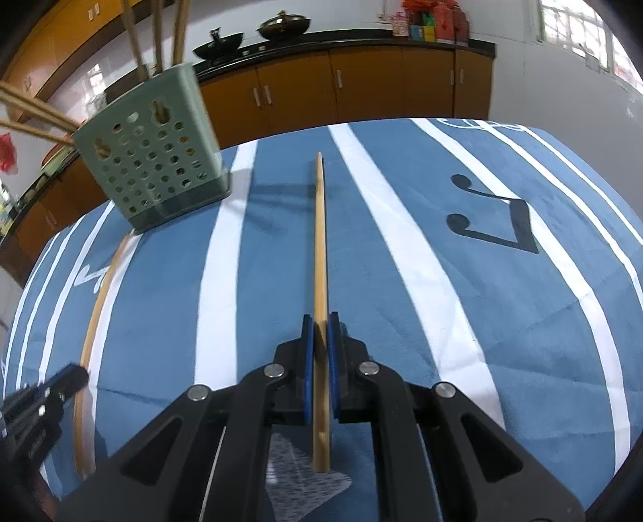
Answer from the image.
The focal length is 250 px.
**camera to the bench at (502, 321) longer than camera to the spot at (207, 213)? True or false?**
false

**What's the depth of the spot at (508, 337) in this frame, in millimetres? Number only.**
105

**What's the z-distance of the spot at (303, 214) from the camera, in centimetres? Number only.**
19.4

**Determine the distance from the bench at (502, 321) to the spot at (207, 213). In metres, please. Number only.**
0.253

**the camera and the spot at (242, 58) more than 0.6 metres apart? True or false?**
true

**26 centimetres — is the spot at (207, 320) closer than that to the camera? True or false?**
true

